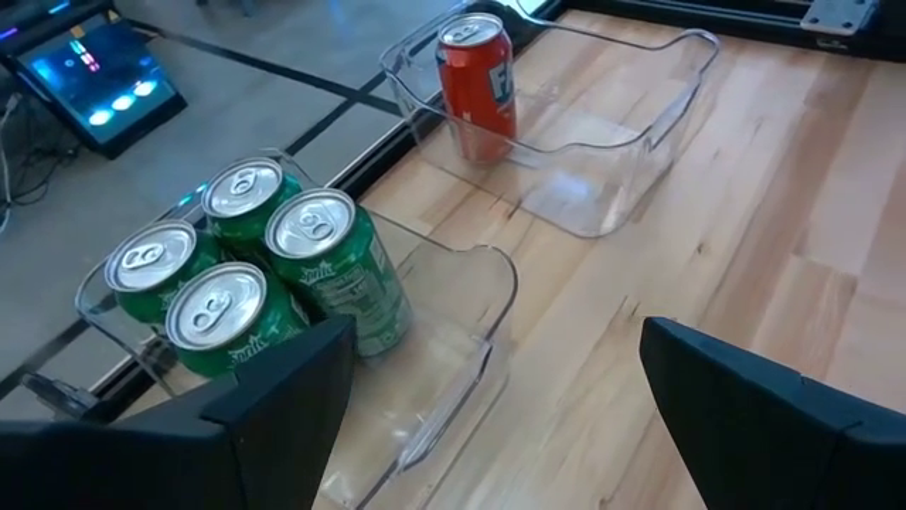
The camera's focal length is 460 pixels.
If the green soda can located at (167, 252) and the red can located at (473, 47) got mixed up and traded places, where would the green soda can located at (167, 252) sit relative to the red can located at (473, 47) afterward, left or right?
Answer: right
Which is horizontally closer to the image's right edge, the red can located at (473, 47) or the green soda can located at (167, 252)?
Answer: the red can
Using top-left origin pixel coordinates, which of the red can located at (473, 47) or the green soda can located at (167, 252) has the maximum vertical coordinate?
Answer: the green soda can
